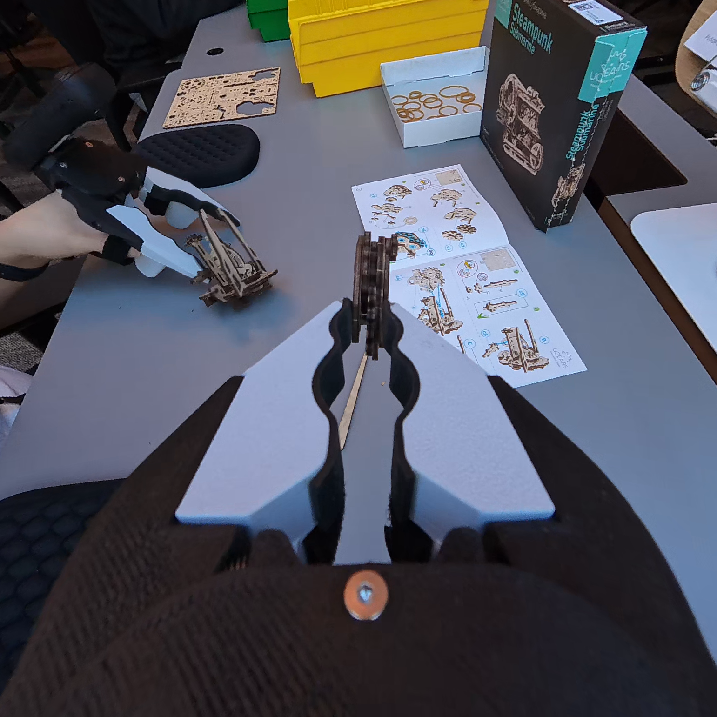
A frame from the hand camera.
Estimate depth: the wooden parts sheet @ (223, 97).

I'd estimate 0.612 m.

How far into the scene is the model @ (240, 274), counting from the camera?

Approximately 0.352 m.

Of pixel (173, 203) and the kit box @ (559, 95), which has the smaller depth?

The kit box @ (559, 95) is closest.

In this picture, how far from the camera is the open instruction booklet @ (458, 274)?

The camera is 0.362 m from the open instruction booklet @ (458, 274).

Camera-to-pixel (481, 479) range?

Depth: 0.071 m.

